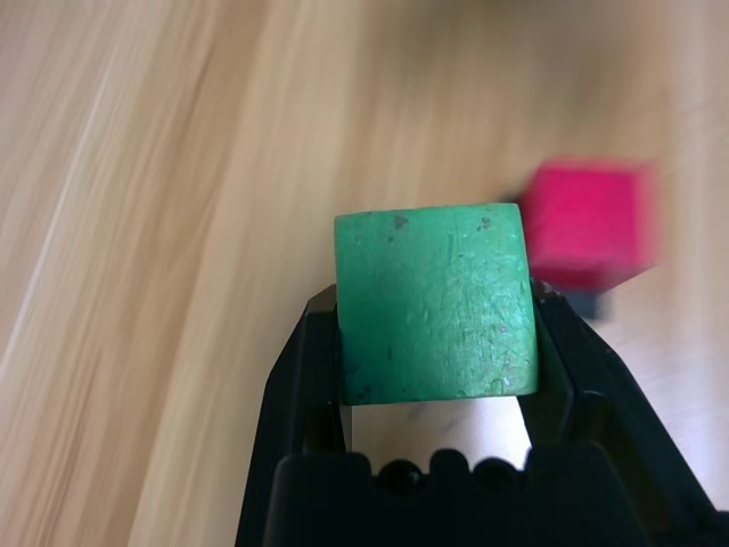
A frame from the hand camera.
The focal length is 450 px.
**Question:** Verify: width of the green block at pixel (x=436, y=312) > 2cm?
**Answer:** yes

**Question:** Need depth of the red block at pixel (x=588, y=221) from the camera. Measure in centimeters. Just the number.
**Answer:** 16.9

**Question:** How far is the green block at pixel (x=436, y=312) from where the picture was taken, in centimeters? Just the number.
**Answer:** 10.0

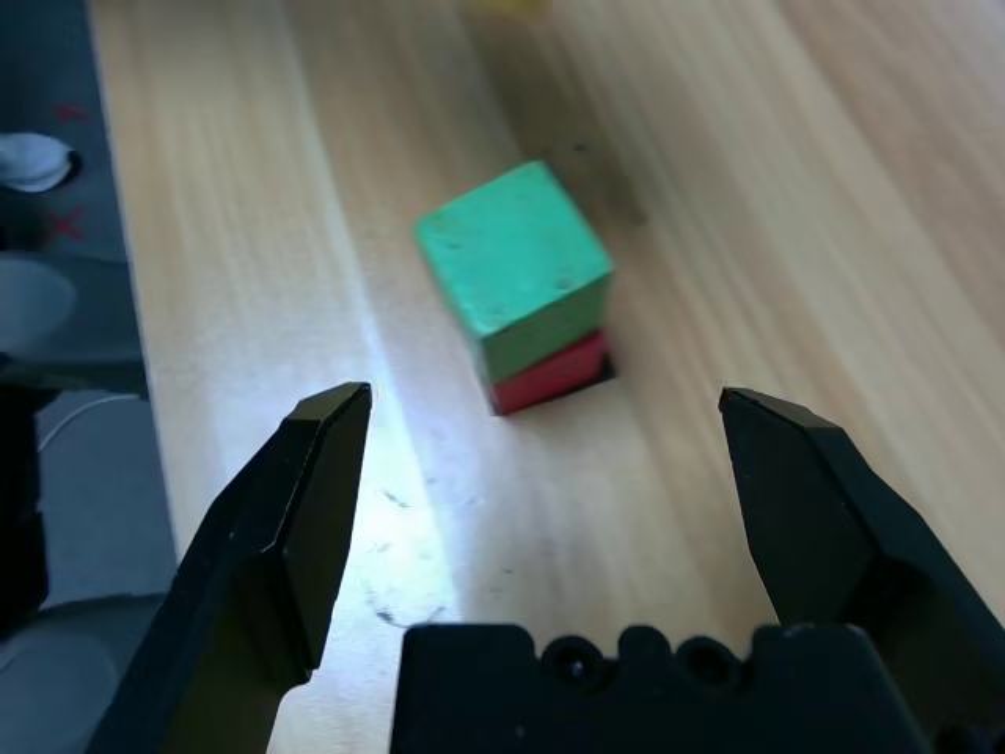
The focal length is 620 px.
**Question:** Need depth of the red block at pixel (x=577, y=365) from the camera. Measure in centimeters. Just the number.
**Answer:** 21.4

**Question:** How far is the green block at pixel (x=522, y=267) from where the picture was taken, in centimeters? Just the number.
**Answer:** 17.1

